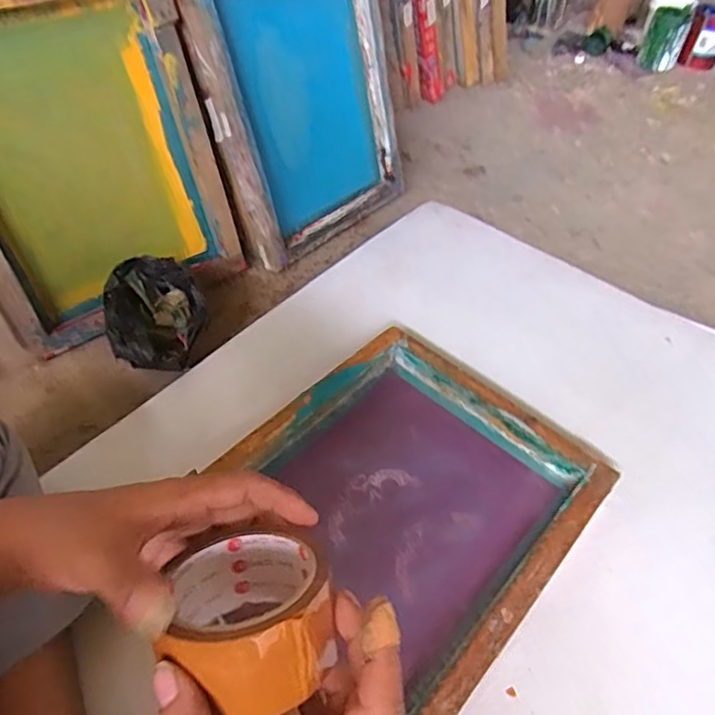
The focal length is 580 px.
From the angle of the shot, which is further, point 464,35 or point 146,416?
point 464,35

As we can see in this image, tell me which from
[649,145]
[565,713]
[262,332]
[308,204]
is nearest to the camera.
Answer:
[565,713]

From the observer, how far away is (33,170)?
2.608 ft

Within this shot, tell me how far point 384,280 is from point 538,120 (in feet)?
2.32

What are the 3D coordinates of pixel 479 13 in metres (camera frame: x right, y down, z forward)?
(0.274, -0.775, 1.310)

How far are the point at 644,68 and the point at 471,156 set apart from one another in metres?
0.58

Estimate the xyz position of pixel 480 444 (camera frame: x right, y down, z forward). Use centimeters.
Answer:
(16.1, 11.4, 76.0)

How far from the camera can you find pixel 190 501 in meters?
0.33

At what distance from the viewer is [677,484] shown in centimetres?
71.1

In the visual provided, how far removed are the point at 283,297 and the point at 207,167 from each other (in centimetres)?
23.2

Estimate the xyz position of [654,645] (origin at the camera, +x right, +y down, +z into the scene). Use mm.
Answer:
(305, 295, 595)

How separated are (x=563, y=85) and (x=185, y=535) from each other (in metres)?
1.47

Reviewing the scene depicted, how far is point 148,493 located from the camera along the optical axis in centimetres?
32.6

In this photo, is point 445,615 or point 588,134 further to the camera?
point 588,134

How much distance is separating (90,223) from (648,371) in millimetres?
835

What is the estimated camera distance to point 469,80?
1.41 m

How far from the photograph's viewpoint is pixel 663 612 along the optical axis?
0.62m

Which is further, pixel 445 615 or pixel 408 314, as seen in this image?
pixel 408 314

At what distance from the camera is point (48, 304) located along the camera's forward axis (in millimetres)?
853

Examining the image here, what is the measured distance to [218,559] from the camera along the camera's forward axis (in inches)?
13.55

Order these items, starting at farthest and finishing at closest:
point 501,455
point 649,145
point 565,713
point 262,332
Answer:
1. point 649,145
2. point 262,332
3. point 501,455
4. point 565,713

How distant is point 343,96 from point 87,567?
0.96m

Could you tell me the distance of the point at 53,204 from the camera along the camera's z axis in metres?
0.82
